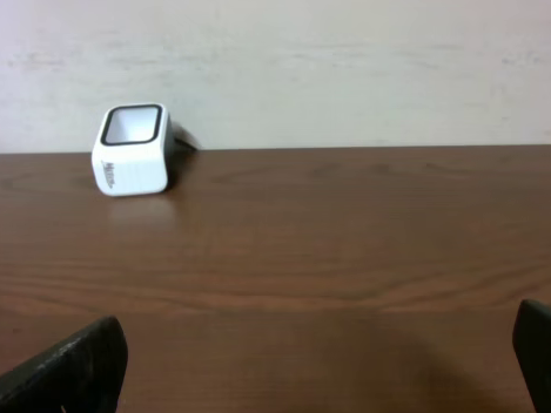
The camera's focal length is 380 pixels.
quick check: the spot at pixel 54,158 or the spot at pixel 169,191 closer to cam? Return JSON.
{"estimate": "spot at pixel 169,191"}

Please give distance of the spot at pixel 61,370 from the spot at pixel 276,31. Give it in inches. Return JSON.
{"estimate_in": 20.6}

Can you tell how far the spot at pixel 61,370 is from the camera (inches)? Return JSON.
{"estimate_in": 3.0}

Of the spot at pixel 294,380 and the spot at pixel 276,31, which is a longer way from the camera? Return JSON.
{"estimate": "spot at pixel 276,31"}

